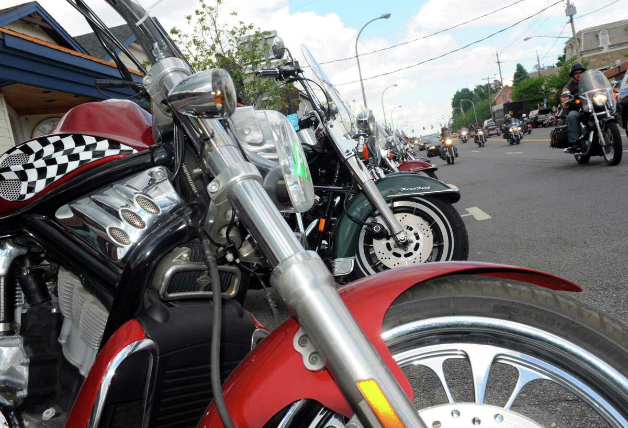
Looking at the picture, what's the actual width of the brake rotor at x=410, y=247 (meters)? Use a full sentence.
Side to side, the width of the brake rotor at x=410, y=247 is about 0.3 metres.

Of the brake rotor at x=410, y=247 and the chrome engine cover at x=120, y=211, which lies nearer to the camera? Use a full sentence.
Looking at the brake rotor at x=410, y=247 and the chrome engine cover at x=120, y=211, what sits nearer the lens is the chrome engine cover.

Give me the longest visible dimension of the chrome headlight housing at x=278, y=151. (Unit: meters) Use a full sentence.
Lengthwise, the chrome headlight housing at x=278, y=151 comes in at around 0.3 metres.

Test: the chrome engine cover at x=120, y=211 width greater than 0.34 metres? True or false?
False

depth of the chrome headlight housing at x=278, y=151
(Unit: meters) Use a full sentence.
The chrome headlight housing at x=278, y=151 lies at roughly 1.7 metres from the camera.

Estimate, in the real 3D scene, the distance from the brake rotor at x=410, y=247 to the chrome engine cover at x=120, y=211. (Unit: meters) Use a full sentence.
Going straight from the brake rotor at x=410, y=247 to the chrome engine cover at x=120, y=211 covers 1.9 metres.

